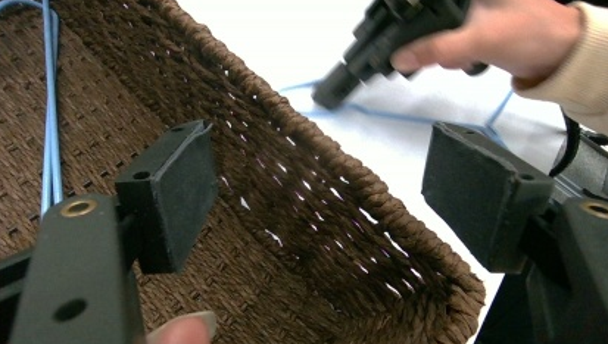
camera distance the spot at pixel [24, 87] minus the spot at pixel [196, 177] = 13.5 cm
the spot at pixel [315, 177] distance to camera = 13.2 cm
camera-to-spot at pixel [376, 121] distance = 30.0 cm
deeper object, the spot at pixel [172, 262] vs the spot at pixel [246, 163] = The spot at pixel [246, 163]
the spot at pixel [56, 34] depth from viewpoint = 25.7 cm
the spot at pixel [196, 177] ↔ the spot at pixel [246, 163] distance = 7.9 cm
